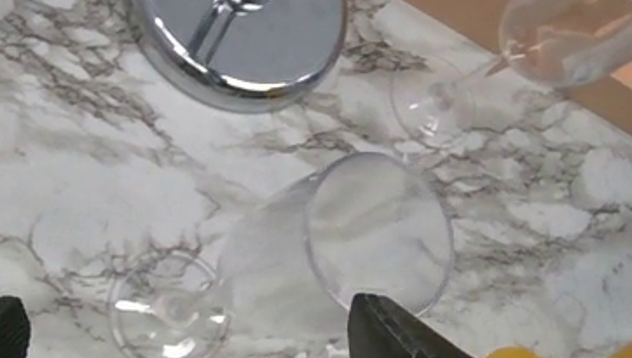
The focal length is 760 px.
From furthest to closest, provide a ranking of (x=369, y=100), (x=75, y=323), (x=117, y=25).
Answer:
1. (x=369, y=100)
2. (x=117, y=25)
3. (x=75, y=323)

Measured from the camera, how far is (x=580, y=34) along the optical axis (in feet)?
1.297

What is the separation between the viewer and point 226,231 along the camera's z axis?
436mm

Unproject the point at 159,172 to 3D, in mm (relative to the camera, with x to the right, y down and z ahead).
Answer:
(-90, -4, 426)

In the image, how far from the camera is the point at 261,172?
457mm

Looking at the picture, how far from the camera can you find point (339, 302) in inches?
8.75

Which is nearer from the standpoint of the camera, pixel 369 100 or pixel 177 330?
pixel 177 330

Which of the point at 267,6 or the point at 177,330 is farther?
the point at 267,6

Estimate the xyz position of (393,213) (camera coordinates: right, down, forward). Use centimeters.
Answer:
(2.3, 1.1, 24.1)

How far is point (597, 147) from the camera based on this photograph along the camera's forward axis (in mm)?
604

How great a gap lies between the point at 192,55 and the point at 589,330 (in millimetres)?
337

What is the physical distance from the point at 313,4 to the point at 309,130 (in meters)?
0.079

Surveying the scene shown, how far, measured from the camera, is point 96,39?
42.8 cm

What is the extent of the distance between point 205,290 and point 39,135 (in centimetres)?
12.5

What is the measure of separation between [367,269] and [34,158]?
0.766 ft

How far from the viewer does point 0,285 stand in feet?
1.205

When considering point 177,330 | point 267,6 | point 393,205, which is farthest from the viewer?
point 267,6

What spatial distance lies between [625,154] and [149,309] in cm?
40.2

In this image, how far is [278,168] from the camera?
0.465 metres

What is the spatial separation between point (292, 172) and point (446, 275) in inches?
9.31

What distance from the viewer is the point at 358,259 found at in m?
0.234

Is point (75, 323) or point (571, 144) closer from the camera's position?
point (75, 323)

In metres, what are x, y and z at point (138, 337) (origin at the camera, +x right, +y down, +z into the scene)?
(-0.096, 0.085, 0.395)
